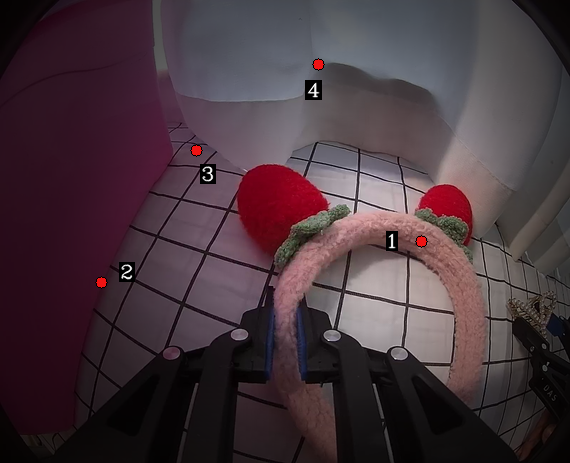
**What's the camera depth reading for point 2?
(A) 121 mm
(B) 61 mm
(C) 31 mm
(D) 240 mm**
(A) 121 mm

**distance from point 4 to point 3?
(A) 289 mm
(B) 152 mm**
(B) 152 mm

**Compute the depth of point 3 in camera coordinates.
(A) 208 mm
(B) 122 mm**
(A) 208 mm

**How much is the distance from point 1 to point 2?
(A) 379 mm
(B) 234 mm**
(B) 234 mm

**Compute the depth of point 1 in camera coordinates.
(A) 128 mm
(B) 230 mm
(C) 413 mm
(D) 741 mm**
(A) 128 mm

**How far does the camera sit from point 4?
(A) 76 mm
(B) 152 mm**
(B) 152 mm

